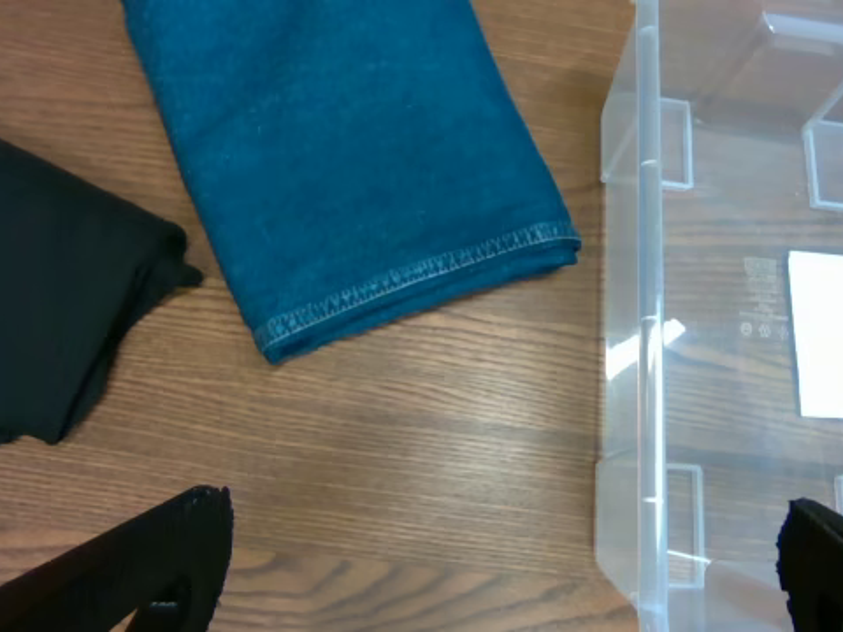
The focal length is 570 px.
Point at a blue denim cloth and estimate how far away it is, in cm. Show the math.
Position in the image: (373, 192)
Endpoints: (188, 191), (500, 75)
Apparent span = √((500 - 188)² + (191 - 75)²) = 333 px
True span ≈ 21.1 cm
Distance = focal length × true span / apparent span = 570 × 21.1 / 333 = 36.1 cm
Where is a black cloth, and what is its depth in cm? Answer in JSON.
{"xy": [62, 262], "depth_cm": 32.2}
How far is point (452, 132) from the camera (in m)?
0.361
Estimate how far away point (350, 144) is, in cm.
35.0
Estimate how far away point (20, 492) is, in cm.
32.7
